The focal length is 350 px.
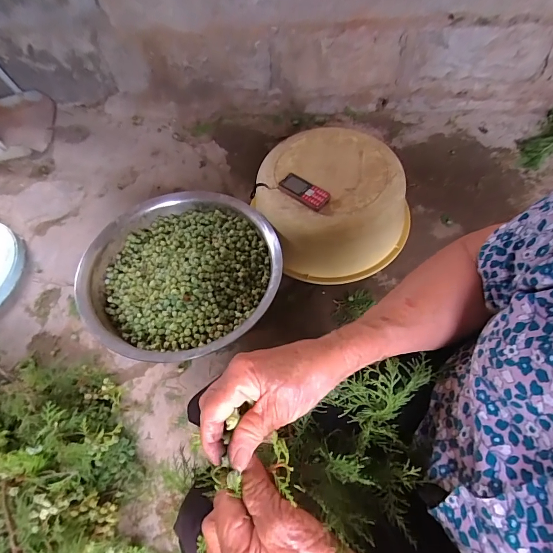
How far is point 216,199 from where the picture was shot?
942 millimetres

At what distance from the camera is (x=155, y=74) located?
1.26m

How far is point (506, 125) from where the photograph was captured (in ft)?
3.48

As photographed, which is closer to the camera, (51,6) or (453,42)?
(453,42)

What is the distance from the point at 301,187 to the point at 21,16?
47.78 inches

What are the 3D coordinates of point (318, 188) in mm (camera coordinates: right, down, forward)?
(97, -206, 822)

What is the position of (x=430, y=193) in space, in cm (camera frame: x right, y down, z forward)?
(43.7, -23.5, 100.0)

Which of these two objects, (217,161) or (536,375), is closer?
(536,375)

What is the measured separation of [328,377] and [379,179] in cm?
66.2

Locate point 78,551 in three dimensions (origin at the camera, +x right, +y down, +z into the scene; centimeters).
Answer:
(-33.6, 46.6, 59.6)

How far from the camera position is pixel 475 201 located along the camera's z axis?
38.09 inches

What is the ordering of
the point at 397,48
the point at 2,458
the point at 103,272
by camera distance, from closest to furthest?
the point at 2,458 → the point at 103,272 → the point at 397,48

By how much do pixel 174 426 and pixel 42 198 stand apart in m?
0.92

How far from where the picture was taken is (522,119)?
105.8 centimetres

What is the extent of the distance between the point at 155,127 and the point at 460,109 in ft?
3.50

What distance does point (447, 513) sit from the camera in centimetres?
27.6

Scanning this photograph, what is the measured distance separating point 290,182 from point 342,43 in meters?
0.50

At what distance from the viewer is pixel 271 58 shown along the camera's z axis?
1110 mm

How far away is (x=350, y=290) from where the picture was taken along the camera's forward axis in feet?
2.99

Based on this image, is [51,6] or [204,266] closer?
[204,266]

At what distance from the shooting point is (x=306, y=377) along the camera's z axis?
0.868ft

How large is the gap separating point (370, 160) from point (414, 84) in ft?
1.35

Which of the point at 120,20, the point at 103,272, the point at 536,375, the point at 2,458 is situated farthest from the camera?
the point at 120,20
